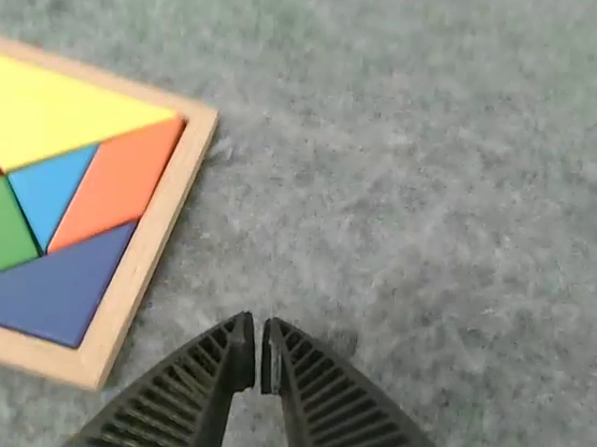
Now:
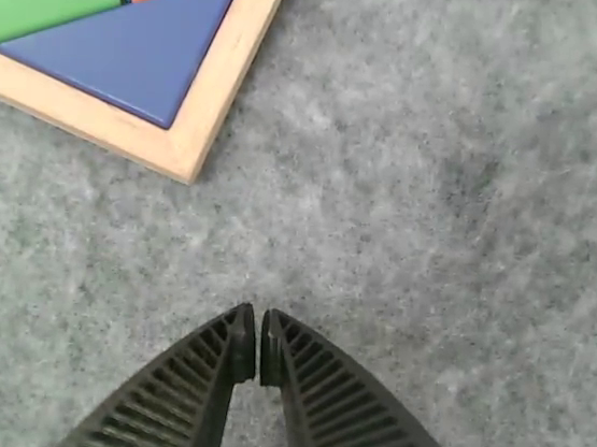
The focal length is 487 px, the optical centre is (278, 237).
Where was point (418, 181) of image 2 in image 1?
hidden
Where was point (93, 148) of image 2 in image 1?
[11, 373]
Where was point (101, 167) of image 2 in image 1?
[18, 388]
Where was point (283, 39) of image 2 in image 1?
[173, 263]
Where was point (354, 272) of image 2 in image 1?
out of view
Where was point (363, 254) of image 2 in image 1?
[255, 432]
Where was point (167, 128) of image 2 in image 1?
[76, 347]
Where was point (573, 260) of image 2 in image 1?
[432, 411]
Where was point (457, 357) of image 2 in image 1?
out of view
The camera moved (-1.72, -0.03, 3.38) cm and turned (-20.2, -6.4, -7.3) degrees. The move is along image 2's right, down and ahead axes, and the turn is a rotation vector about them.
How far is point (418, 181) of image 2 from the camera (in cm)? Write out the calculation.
In image 1: hidden, so can't triangulate
Depth ≈ 14.3 cm
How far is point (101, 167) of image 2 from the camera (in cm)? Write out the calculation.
In image 1: (18, 388)
Lens distortion: small
With the camera's turn undone = (18, 388) rotated by (20.2, 6.4, 7.3) degrees = (86, 181)
Shift in x = 86 - 101 = -15 px
Pixels from centre = 86 - 278 = -192 px
Depth = (focal length · move right - pixels from centre · move ahead) / shift = (487 · (-1.72) - (-192) · 3.38) / (-15) = (-837.64 - (-648.96)) / (-15) = -188.68 / (-15) = 12.6 cm
